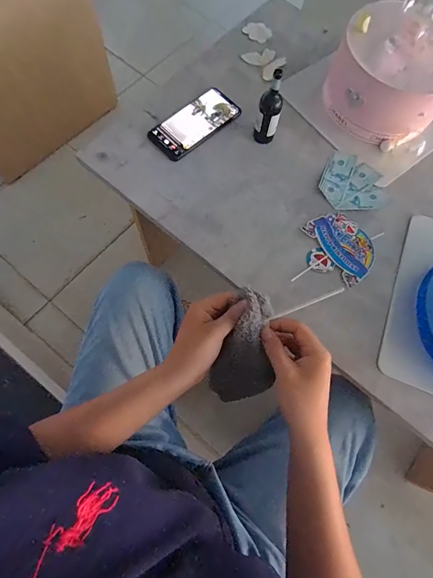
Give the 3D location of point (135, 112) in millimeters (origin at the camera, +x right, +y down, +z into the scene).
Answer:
(-137, -299, 554)

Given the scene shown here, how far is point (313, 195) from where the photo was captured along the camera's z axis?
52.3 cm

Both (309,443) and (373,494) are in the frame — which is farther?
(373,494)

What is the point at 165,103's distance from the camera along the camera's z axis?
1.830ft

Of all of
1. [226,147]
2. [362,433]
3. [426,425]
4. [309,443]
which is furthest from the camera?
[226,147]

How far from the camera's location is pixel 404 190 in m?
0.54

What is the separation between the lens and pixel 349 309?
18.33 inches

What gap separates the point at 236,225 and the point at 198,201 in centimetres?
7.0

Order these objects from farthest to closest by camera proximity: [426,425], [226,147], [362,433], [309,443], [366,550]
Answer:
[366,550] → [226,147] → [362,433] → [426,425] → [309,443]

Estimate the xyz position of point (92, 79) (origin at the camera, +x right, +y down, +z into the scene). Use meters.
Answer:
(-0.397, -0.668, 1.041)

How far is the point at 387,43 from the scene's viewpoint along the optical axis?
0.49 m

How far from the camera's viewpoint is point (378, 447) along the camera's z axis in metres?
0.92

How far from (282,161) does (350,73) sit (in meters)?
0.16

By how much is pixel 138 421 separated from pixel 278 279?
26.7cm

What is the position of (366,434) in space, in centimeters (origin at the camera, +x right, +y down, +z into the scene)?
(22.2, 21.6, 48.3)

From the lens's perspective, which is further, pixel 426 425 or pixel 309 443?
pixel 426 425

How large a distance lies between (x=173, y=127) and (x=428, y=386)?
0.55 m

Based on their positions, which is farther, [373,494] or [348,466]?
[373,494]

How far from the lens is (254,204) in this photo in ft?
1.69

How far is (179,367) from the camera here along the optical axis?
0.32m

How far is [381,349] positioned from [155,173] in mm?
425

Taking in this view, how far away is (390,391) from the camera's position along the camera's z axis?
43.8cm

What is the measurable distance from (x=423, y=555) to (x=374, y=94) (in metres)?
1.06
